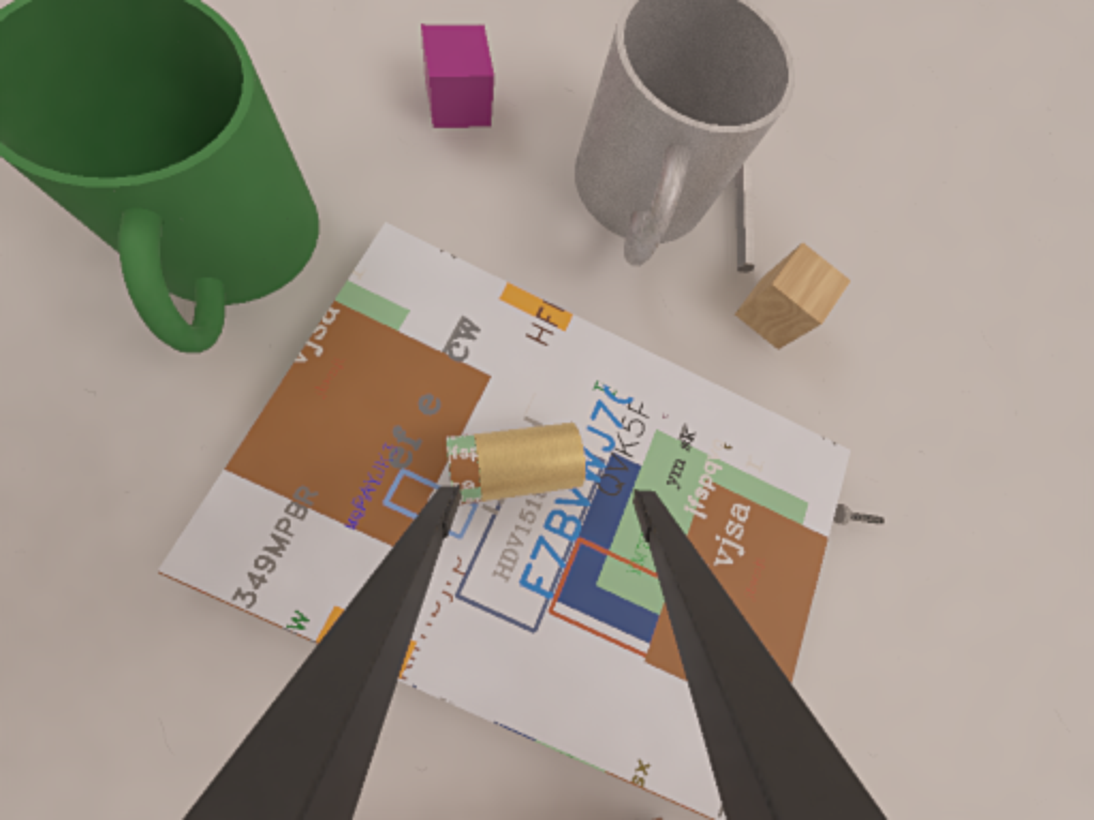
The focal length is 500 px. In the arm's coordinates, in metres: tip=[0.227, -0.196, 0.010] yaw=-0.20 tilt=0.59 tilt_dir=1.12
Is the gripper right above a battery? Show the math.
Battery: pixel (516, 462)
Where the gripper would land: (524, 504)
Offset right in the image ≈ -0.007 m
Offset up in the image ≈ 0.013 m
Image right, in the arm's axes = (cos(yaw), sin(yaw)) = (cos(-0.20), sin(-0.20)) = (0.980, -0.199)
Image up, in the arm's axes = (-sin(yaw), cos(yaw)) = (0.199, 0.980)
Move = offset right × image right + offset up × image up = -0.007 × (0.980, -0.199) + 0.013 × (0.199, 0.980) = (-0.004, 0.014) m
New position = tip + move = (0.227, -0.196) + (-0.004, 0.014) = (0.223, -0.182) m
Distance to move = √((-0.004)² + 0.014²) = 0.015 m
Lined up (within 0.02 m)? 0.015 < 0.02, so yes
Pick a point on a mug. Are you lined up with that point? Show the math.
Mug: pixel (148, 118)
Where the gripper would land: (524, 504)
Offset right in the image ≈ -0.160 m
Offset up in the image ≈ 0.150 m
Image right, in the arm's axes = (cos(yaw), sin(yaw)) = (cos(-0.20), sin(-0.20)) = (0.980, -0.199)
Image up, in the arm's axes = (-sin(yaw), cos(yaw)) = (0.199, 0.980)
Move = offset right × image right + offset up × image up = -0.160 × (0.980, -0.199) + 0.150 × (0.199, 0.980) = (-0.127, 0.179) m
New position = tip + move = (0.227, -0.196) + (-0.127, 0.179) = (0.100, -0.017) m
Distance to move = √((-0.127)² + 0.179²) = 0.219 m
Lined up (within 0.02 m)? 0.219 ≥ 0.02, so no
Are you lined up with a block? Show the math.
Block: pixel (793, 297)
Where the gripper would land: (524, 504)
Offset right in the image ≈ 0.119 m
Offset up in the image ≈ 0.096 m
Image right, in the arm's axes = (cos(yaw), sin(yaw)) = (cos(-0.20), sin(-0.20)) = (0.980, -0.199)
Image up, in the arm's axes = (-sin(yaw), cos(yaw)) = (0.199, 0.980)
Move = offset right × image right + offset up × image up = 0.119 × (0.980, -0.199) + 0.096 × (0.199, 0.980) = (0.136, 0.070) m
New position = tip + move = (0.227, -0.196) + (0.136, 0.070) = (0.363, -0.126) m
Distance to move = √(0.136² + 0.070²) = 0.153 m
Lined up (within 0.02 m)? 0.153 ≥ 0.02, so no
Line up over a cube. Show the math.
Cube: pixel (458, 75)
Where the gripper would land: (524, 504)
Offset right in the image ≈ -0.038 m
Offset up in the image ≈ 0.193 m
Image right, in the arm's axes = (cos(yaw), sin(yaw)) = (cos(-0.20), sin(-0.20)) = (0.980, -0.199)
Image up, in the arm's axes = (-sin(yaw), cos(yaw)) = (0.199, 0.980)
Move = offset right × image right + offset up × image up = -0.038 × (0.980, -0.199) + 0.193 × (0.199, 0.980) = (0.001, 0.197) m
New position = tip + move = (0.227, -0.196) + (0.001, 0.197) = (0.228, 0.001) m
Distance to move = √(0.001² + 0.197²) = 0.197 m
Already lined up (within 0.02 m)? 0.197 ≥ 0.02, so no
